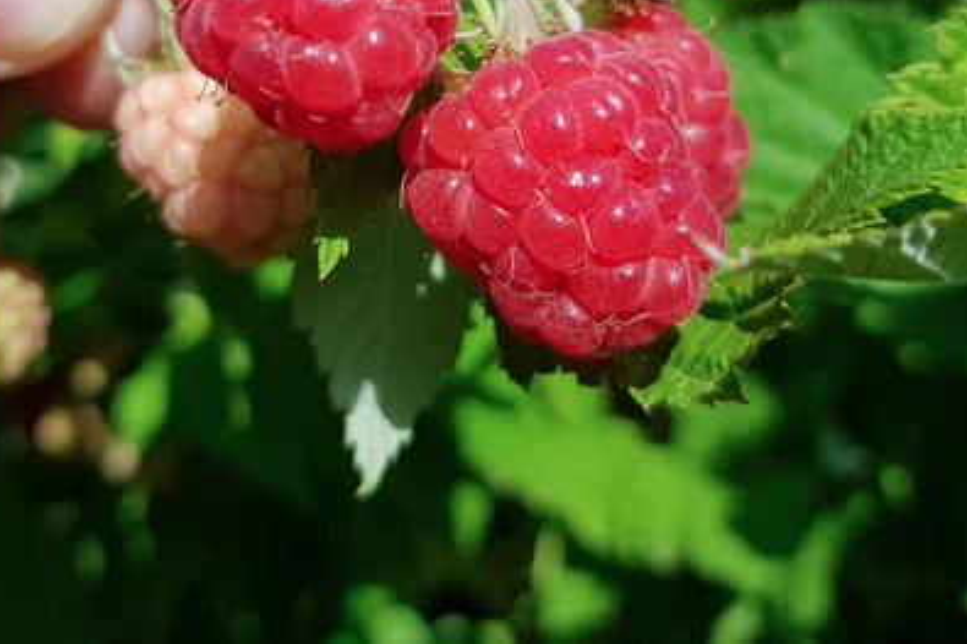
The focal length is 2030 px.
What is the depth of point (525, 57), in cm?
13.8
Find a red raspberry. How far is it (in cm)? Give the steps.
Pixel: (566, 194)
Opposite edges: (473, 77), (669, 326)
Size in pixels = √((669 − 473)² + (326 − 77)²) = 317 px
Actual size ≈ 2.1 cm
Depth = focal length × actual size / size in pixels = 2030 × 2.1 / 317 = 13.4 cm
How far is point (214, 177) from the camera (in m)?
0.154
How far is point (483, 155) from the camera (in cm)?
13.4
